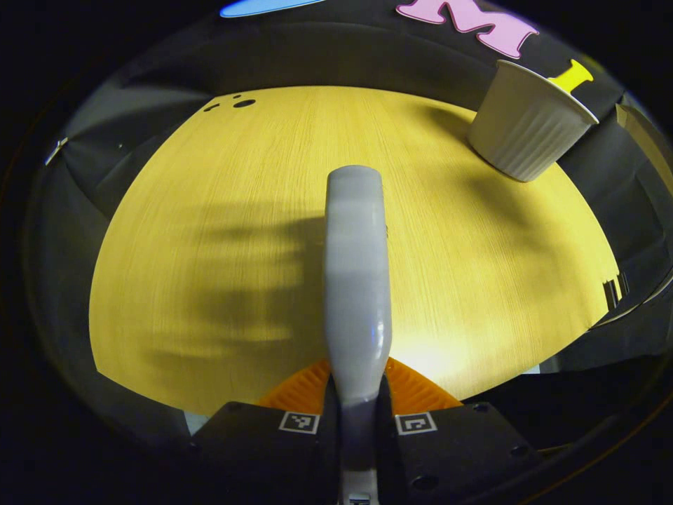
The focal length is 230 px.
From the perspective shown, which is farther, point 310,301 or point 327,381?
point 310,301

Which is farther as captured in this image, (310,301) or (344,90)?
(344,90)

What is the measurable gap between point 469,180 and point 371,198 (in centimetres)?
27.1

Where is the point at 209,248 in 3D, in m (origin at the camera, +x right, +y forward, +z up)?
(-0.142, 0.222, 0.005)

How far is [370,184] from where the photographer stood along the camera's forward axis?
0.13 meters

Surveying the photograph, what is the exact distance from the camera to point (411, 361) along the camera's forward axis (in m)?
0.18

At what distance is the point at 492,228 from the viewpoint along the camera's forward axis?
0.25m

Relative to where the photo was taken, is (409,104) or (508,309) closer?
(508,309)

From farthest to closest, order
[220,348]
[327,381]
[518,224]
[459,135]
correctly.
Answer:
[459,135], [518,224], [220,348], [327,381]

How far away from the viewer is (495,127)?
0.848ft

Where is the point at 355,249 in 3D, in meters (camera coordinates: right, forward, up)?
(0.010, 0.111, 0.002)

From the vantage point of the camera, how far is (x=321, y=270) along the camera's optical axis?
0.22 metres

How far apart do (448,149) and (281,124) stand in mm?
304

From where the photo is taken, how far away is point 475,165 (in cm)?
31.4

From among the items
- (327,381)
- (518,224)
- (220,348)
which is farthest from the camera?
(518,224)

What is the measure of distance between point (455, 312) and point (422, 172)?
22.2 centimetres

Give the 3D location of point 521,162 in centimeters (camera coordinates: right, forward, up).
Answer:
(32.5, 26.9, 19.0)

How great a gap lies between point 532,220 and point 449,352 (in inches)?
11.62

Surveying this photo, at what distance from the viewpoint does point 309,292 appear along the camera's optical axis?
0.20 meters

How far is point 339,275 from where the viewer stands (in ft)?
0.35

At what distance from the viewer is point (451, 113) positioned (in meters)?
0.42

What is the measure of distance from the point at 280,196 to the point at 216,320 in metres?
0.17

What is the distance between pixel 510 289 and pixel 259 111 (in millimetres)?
567
